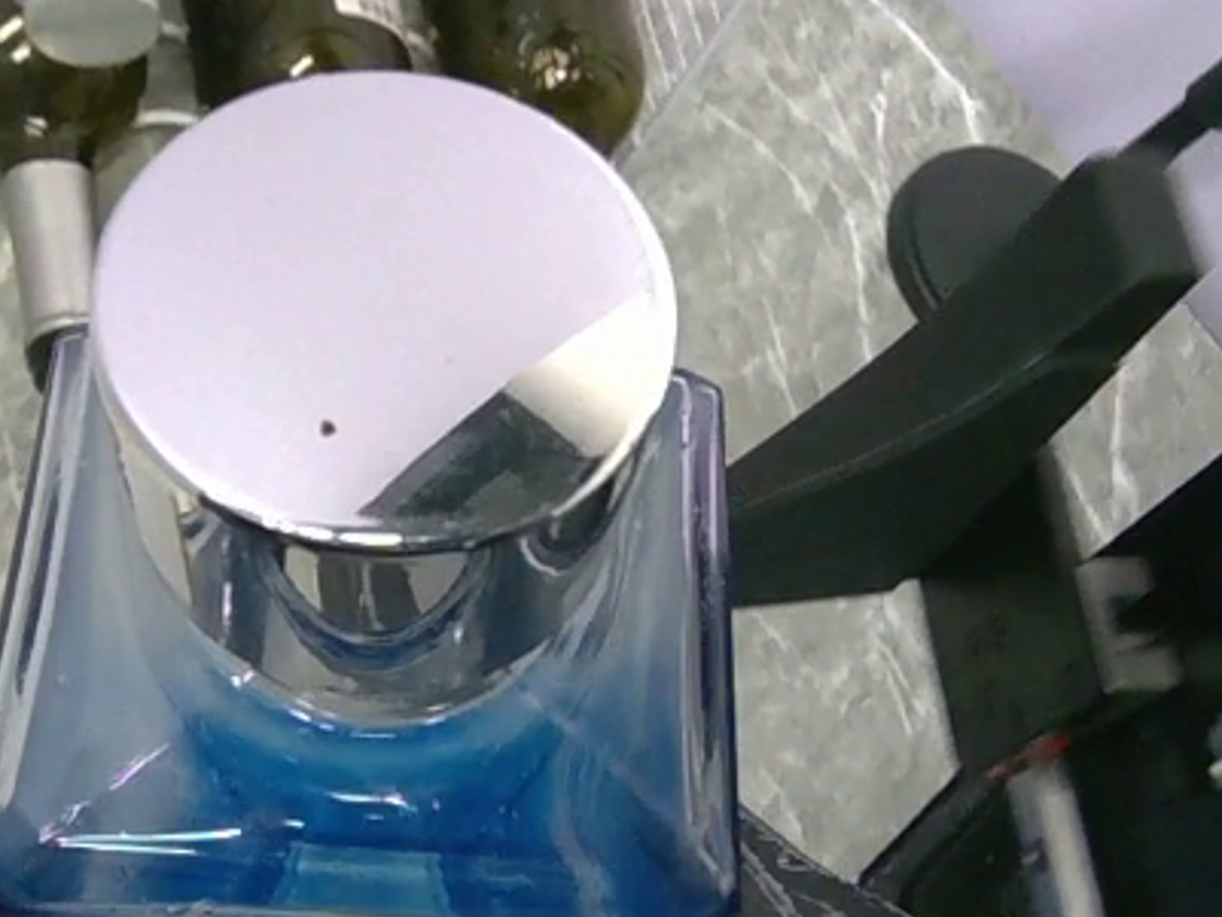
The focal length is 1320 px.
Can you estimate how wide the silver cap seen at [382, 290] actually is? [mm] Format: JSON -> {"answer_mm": 31}
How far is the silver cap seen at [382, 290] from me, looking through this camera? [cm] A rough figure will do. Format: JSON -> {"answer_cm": 7}
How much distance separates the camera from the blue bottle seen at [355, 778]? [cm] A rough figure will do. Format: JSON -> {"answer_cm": 10}
